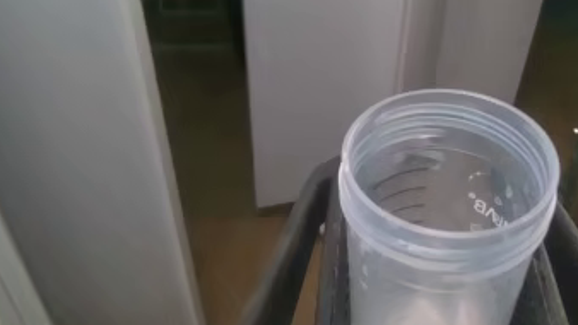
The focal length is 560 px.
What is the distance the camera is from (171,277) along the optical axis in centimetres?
113.9

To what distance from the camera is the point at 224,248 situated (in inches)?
62.87

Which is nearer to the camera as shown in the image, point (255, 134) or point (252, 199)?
point (255, 134)

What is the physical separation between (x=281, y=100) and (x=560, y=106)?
1362 millimetres

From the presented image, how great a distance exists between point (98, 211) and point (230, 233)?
2.004 ft

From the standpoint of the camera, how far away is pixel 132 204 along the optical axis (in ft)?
3.405

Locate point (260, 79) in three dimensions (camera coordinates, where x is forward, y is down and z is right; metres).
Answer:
(1.390, -0.198, -0.061)

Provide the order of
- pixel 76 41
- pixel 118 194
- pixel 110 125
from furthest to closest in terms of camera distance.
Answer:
pixel 118 194
pixel 110 125
pixel 76 41

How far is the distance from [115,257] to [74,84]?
387mm

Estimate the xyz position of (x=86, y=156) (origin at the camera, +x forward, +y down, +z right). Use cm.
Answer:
(99.4, -0.7, -33.2)

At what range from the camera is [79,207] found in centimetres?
107.9

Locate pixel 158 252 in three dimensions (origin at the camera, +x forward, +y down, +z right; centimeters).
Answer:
(110.3, 17.3, -24.4)

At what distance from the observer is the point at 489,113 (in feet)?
0.352

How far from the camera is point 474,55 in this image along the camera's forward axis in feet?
6.175

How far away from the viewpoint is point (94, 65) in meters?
0.879

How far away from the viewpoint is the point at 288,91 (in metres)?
1.432

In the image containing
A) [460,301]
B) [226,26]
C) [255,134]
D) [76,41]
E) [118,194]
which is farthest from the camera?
[226,26]

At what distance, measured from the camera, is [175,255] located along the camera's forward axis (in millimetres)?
1091

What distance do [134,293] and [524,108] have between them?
166.2 centimetres

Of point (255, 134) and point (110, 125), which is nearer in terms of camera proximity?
point (110, 125)

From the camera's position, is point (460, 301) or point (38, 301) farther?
point (38, 301)

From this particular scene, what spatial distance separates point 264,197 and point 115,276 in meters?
0.536

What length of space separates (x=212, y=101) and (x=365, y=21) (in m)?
0.972
